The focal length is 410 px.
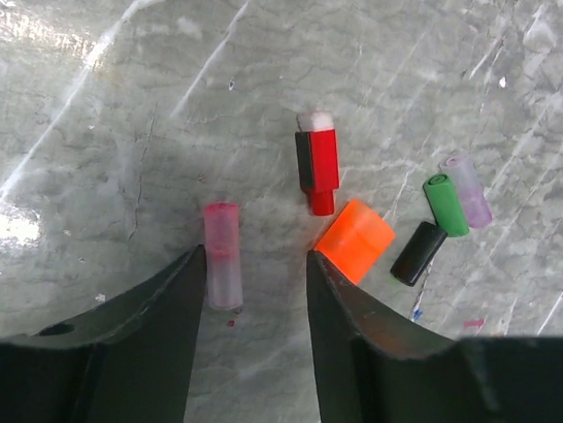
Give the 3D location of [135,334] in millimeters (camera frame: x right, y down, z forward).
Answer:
(-28, 23, 76)

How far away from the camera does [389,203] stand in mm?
187

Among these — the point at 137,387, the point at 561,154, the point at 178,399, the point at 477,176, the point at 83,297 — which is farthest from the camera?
the point at 561,154

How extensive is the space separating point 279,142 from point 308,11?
51 millimetres

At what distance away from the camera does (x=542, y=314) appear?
25.7 centimetres

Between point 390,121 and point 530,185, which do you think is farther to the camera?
point 530,185

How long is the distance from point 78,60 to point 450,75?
0.157m

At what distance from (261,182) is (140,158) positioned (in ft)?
0.151

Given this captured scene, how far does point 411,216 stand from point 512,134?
7.6 cm

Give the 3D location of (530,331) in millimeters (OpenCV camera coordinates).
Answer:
(156, 75, 254)

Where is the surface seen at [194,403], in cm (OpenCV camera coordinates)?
(-3.6, 7.9, 16.4)

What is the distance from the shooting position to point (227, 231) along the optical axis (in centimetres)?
15.1

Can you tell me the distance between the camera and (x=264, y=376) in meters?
0.176

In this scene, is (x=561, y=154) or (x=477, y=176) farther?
(x=561, y=154)

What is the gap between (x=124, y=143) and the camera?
0.134 metres

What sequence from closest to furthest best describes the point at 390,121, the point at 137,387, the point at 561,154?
the point at 137,387 < the point at 390,121 < the point at 561,154

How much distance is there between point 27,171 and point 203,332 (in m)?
0.086

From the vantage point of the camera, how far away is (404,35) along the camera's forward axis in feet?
0.570

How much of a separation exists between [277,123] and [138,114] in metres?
0.052

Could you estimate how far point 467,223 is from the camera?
7.85 inches

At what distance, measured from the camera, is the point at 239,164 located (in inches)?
6.03

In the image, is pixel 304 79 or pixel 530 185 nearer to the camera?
pixel 304 79

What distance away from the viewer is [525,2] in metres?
0.200
